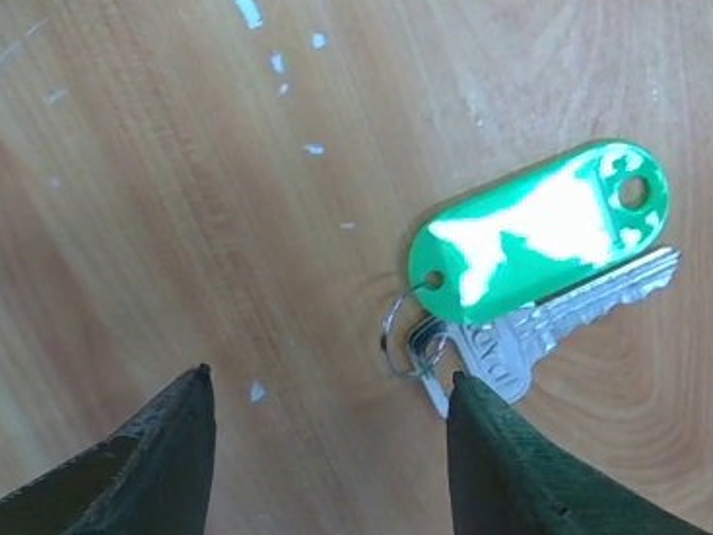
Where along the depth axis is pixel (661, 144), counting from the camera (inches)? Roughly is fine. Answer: 6
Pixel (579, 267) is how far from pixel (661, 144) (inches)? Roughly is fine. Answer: 1
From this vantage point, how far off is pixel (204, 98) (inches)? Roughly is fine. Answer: 6
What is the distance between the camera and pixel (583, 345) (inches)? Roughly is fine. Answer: 6
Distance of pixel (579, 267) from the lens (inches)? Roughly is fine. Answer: 6
